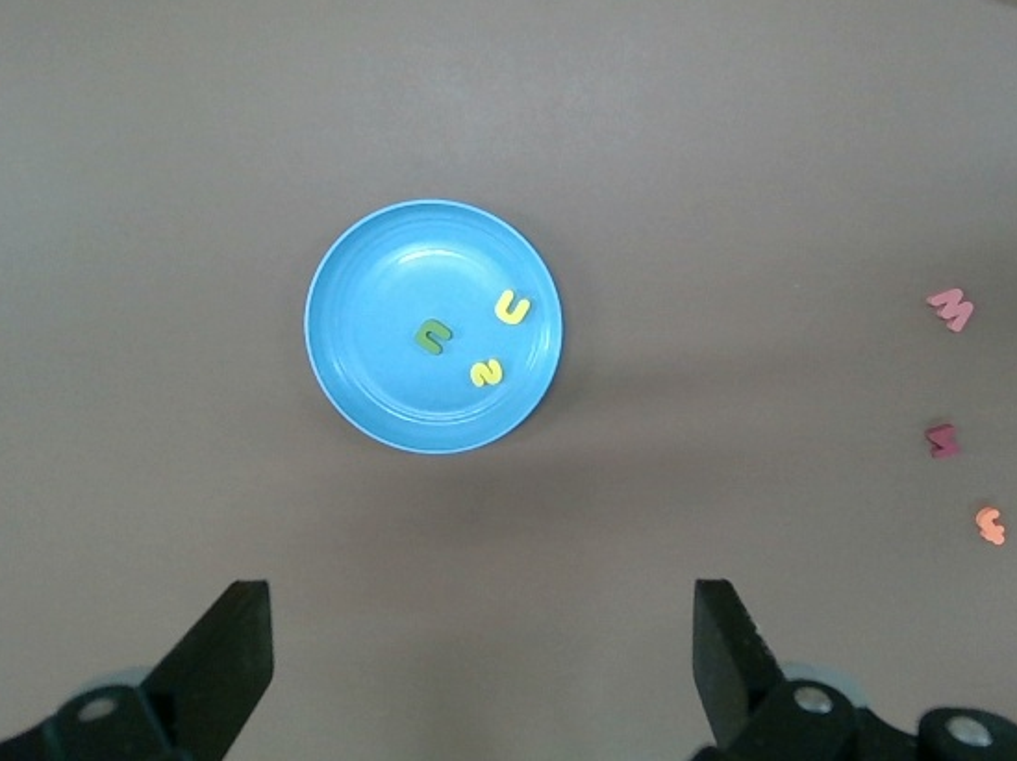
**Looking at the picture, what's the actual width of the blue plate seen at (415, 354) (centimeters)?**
approx. 20 cm

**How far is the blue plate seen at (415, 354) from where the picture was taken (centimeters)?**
approx. 57 cm

